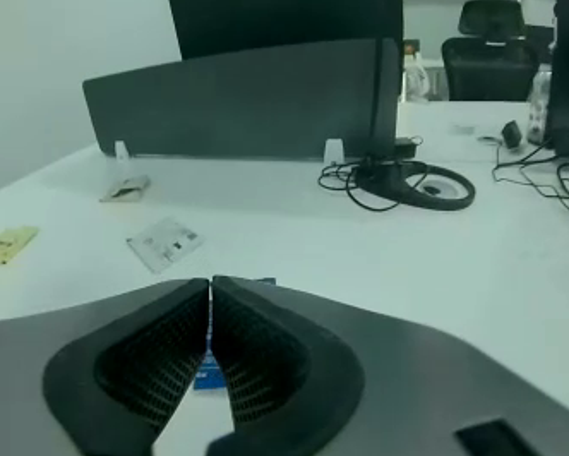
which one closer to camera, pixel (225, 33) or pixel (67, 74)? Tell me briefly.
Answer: Closer: pixel (225, 33)
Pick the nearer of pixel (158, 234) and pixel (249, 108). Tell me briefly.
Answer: Pixel (158, 234) is nearer the lens.
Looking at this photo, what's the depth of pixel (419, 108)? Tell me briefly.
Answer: 34.0 in from the camera.
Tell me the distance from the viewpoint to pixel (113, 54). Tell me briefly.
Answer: I'd estimate 54.4 in.
